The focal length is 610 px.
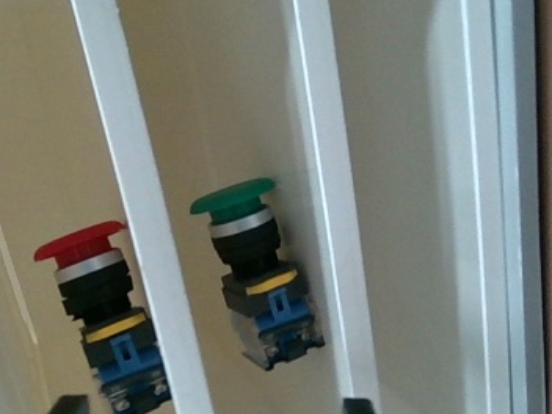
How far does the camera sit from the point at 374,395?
233 millimetres

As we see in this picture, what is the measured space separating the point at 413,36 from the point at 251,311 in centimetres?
13.1

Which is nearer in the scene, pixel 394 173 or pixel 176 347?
pixel 176 347

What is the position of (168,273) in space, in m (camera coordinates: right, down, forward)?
(-0.033, 0.020, 0.183)

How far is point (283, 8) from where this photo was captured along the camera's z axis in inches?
7.83

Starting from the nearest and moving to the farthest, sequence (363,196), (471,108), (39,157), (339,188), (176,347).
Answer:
1. (176,347)
2. (339,188)
3. (471,108)
4. (363,196)
5. (39,157)

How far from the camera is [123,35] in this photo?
0.551 feet

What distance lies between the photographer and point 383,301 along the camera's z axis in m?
0.317

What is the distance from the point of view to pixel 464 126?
240 mm

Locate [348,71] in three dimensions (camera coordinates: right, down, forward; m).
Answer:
(0.033, -0.062, 0.281)

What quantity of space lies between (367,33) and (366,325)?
12.6 cm

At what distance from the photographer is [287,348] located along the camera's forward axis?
0.262 meters

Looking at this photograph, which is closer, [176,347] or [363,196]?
[176,347]

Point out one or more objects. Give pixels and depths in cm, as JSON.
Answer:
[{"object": "red-capped button", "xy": [98, 301], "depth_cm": 24.4}, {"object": "green-capped button", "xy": [254, 272], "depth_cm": 26.2}]

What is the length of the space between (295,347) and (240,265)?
42mm

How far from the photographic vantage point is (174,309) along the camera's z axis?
185 millimetres

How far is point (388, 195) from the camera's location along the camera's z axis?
294mm

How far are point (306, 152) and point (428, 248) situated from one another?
9.8cm
